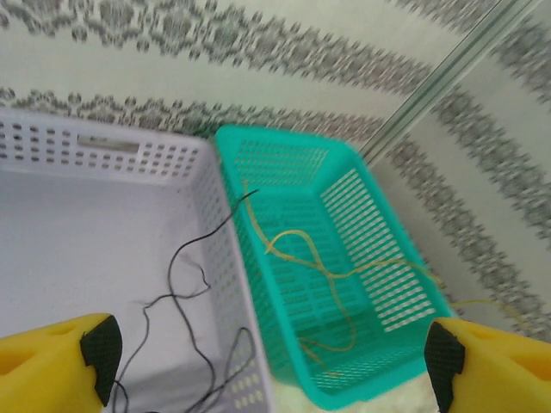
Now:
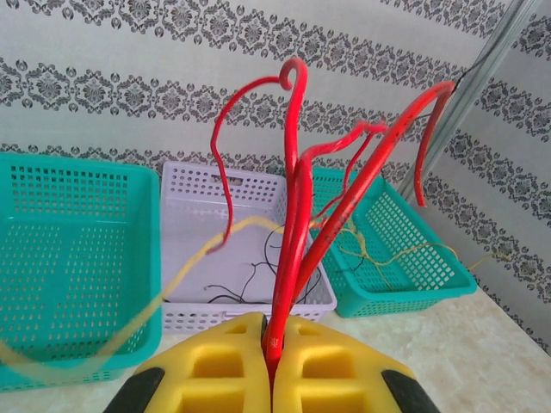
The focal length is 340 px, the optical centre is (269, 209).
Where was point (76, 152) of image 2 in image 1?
out of view
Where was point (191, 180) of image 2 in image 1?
[38, 142]
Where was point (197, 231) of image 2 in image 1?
[49, 242]
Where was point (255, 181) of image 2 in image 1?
[160, 147]
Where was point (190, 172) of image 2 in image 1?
[34, 129]
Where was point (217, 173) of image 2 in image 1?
[89, 133]
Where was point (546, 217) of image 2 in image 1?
[537, 225]
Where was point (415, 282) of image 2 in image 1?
[376, 305]
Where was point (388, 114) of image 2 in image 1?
[377, 52]
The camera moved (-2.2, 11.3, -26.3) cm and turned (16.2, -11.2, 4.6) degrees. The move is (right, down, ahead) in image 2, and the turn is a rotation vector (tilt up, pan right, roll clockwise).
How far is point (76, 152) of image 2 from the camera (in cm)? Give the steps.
Same point in image 1: out of view, so can't triangulate
Depth ≈ 57.4 cm
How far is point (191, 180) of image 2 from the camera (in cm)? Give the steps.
Same point in image 1: (38, 142)
Lens distortion: small
With the camera's turn undone = (38, 142) rotated by (-16.2, 11.2, -4.6) degrees = (126, 255)
Shift in y = 255 − 180 = 75 px
Pixels from centre = 255 − 209 = 46 px
Depth = (focal length × move down − pixels from centre × move ahead) / shift = (340 × 11.3 − 46 × (-26.3)) / 75 = (3842 − (-1209.8)) / 75 = 5051.8 / 75 = 67.4 cm
